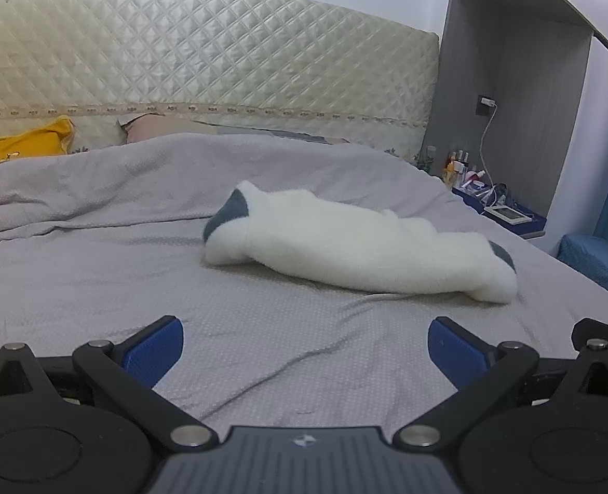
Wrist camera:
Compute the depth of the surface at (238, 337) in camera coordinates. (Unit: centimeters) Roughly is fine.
43 cm
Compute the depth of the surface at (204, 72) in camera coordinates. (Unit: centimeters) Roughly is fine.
95 cm
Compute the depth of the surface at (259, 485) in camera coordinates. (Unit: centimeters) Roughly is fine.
5 cm
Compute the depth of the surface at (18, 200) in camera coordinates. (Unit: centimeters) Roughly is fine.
57 cm
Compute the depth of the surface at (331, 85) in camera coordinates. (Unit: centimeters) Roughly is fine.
111 cm
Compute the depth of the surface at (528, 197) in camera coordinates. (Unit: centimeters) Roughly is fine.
135 cm
